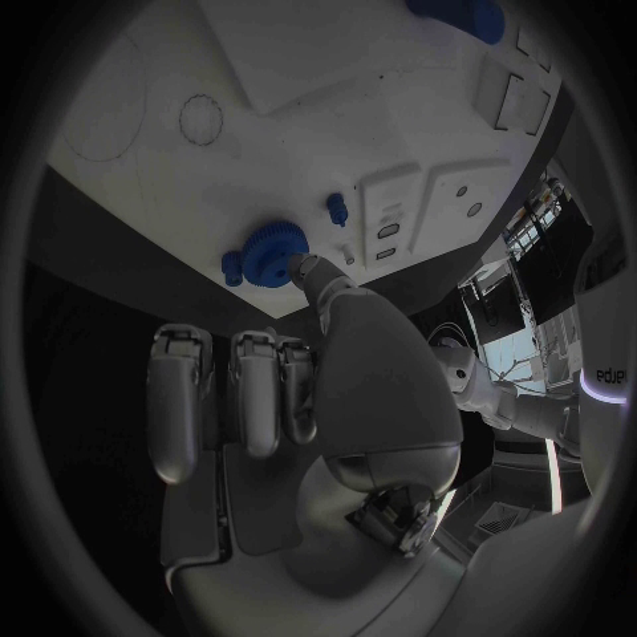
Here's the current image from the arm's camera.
Q: From this vantage point, how far off is point (309, 121) (millimetres)? Leave out the unit.
A: 75
Q: Is point (285, 320) located more distant from the camera compared to the gear at (275, 254)? Write 1 for yes and 0 for no.
A: 1
Q: Estimate the camera's range to point (442, 291). Use millimetres. Leave out the unit.
A: 448
Q: Could you work out the distance between the gear at (275, 254) and point (209, 203) (millimetres)? Leave out the unit.
A: 60
Q: I need to know which of point (209, 203) and point (402, 193) is farther from the camera.
A: point (402, 193)
Q: For my depth test, please say which of point (402, 198) and point (378, 129) is the farther object.
A: point (402, 198)
Q: Using depth, how far is point (402, 198) from point (309, 121) (millimetres)? Leave out the unit.
A: 96
